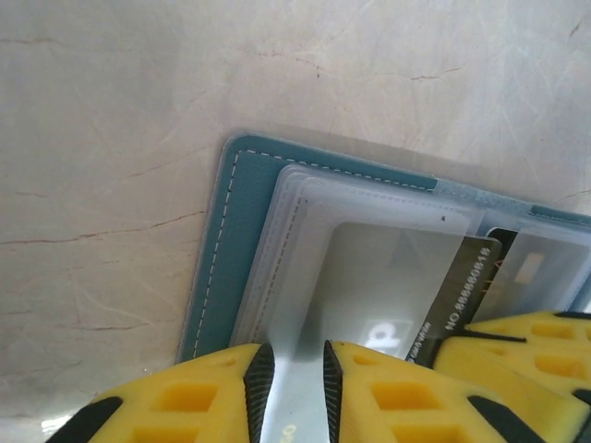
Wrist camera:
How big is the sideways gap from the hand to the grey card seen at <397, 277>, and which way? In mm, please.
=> right 28 millimeters
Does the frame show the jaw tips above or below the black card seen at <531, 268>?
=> below
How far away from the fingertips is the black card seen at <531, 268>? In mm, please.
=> 94 millimeters
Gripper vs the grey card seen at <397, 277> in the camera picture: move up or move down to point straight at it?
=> up
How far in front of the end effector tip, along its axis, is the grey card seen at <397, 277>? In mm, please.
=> 13 millimeters
